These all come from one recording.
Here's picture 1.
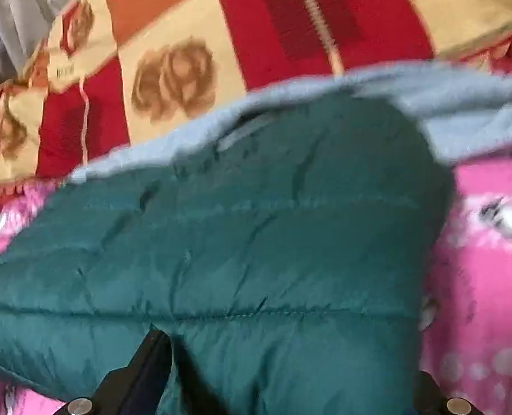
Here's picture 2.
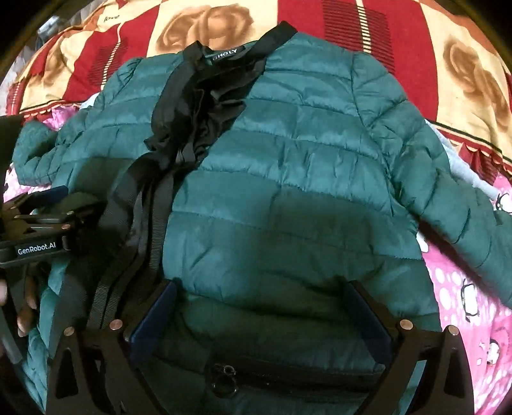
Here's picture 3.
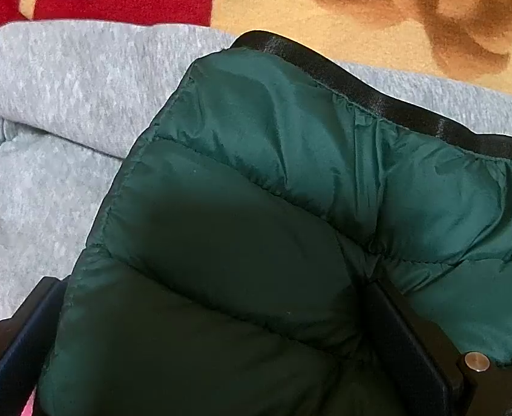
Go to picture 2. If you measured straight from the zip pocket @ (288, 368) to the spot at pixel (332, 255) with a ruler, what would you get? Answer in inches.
2.7 inches

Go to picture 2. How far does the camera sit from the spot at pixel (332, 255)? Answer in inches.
4.4 inches

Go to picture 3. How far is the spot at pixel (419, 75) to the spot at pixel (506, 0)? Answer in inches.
4.1 inches

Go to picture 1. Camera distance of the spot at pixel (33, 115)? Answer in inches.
27.9 inches

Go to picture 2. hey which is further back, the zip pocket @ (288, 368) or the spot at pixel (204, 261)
The spot at pixel (204, 261)

